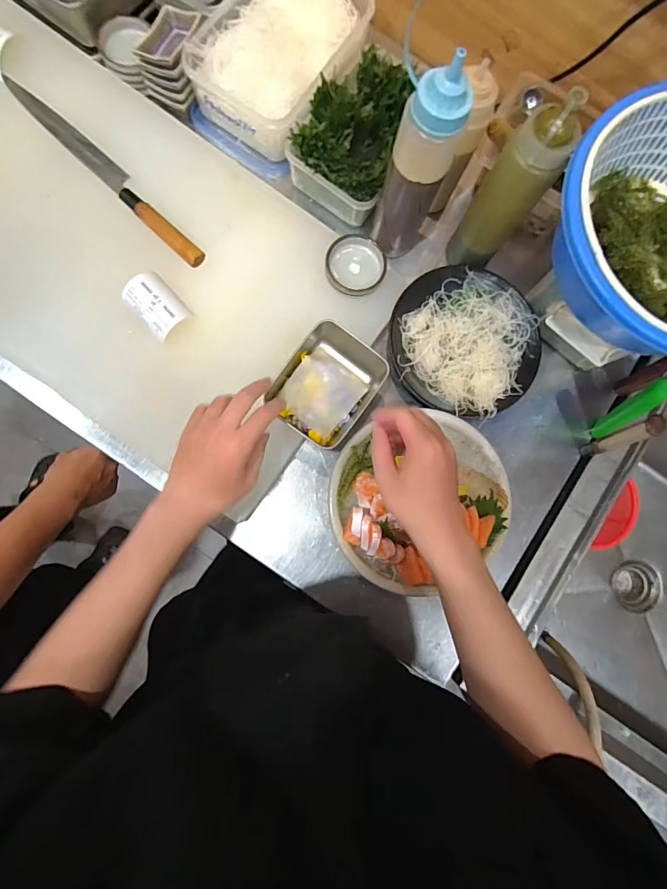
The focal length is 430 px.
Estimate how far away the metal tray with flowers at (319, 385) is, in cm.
52.8
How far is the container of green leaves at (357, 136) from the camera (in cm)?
58.9
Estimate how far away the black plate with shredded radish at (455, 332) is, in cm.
59.8
